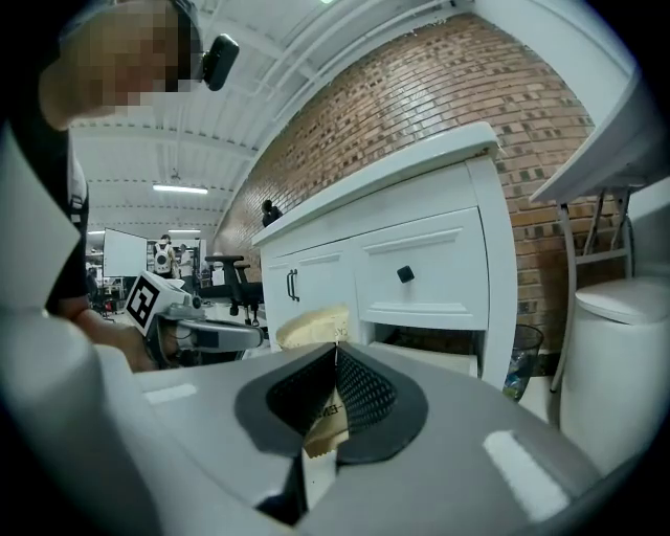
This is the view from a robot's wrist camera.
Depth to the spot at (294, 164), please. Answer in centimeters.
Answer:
Around 135.6 centimeters.
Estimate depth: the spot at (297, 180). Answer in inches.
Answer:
Around 52.2 inches.
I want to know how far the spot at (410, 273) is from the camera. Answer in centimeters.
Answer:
Around 29.3 centimeters.
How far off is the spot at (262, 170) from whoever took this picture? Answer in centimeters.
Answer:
Around 193.5 centimeters.
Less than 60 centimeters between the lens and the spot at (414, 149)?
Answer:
Yes.
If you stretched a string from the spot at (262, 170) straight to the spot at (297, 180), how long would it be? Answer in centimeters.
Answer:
Around 110.0 centimeters.
